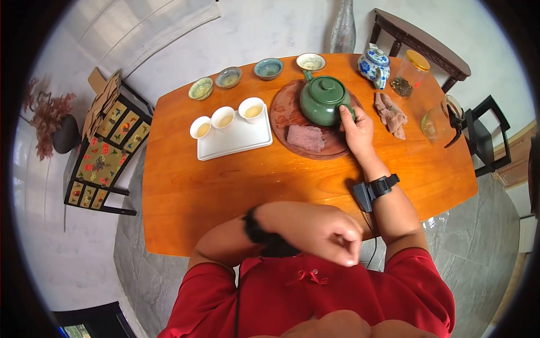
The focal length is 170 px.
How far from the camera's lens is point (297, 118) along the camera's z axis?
417 millimetres

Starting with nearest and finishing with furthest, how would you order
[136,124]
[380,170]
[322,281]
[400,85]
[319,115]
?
[322,281] < [380,170] < [319,115] < [400,85] < [136,124]

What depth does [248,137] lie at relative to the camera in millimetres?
422

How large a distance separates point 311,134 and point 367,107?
0.691 ft

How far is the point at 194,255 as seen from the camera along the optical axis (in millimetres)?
280

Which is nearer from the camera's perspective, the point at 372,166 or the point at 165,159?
the point at 372,166

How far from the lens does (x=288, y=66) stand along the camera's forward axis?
483mm

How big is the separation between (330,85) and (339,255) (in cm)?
32.8

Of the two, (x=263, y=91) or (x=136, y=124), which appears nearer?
(x=263, y=91)

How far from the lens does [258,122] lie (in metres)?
0.423

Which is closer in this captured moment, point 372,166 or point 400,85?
point 372,166

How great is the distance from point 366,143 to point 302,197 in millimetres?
181

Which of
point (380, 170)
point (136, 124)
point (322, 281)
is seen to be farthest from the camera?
point (136, 124)

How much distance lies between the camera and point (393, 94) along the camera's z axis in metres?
0.429

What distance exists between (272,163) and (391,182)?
0.274 meters

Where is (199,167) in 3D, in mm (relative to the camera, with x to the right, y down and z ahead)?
(-214, -19, 435)

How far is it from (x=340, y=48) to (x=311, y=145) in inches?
41.26

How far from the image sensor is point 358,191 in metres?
0.336

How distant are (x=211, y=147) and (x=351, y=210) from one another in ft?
1.264

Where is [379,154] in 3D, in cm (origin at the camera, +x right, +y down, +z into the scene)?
(25.7, -5.1, 38.4)

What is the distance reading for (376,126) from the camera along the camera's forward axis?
1.333ft

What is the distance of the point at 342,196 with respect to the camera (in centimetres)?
37.2

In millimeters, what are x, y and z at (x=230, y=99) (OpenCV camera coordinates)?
(-148, -235, 492)
